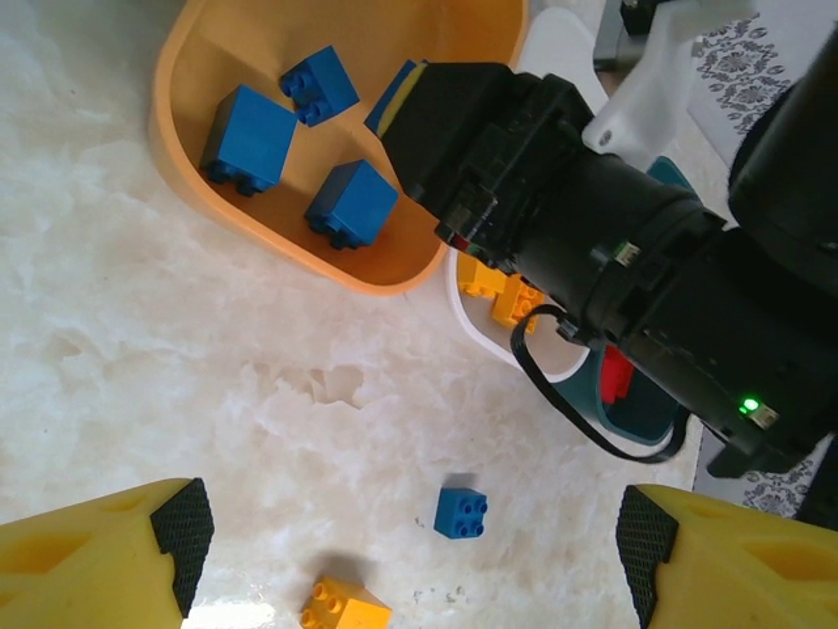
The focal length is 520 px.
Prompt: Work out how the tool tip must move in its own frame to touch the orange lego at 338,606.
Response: To get to the orange lego at 338,606: 1.7 inches left, 8.4 inches down and 5.0 inches forward.

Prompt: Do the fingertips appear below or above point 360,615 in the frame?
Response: The fingertips appear above point 360,615 in the frame.

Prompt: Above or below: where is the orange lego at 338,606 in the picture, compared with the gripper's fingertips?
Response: The orange lego at 338,606 appears below the gripper's fingertips in the picture.

